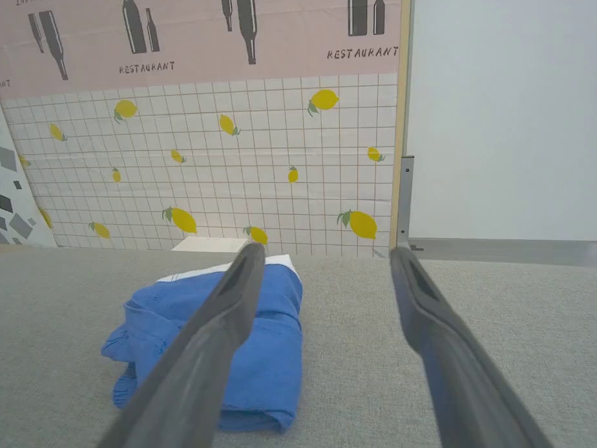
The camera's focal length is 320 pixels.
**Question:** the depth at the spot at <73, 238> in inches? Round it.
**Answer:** around 49 in

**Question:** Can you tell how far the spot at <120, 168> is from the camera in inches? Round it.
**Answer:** around 42 in

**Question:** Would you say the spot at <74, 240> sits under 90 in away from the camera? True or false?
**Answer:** true

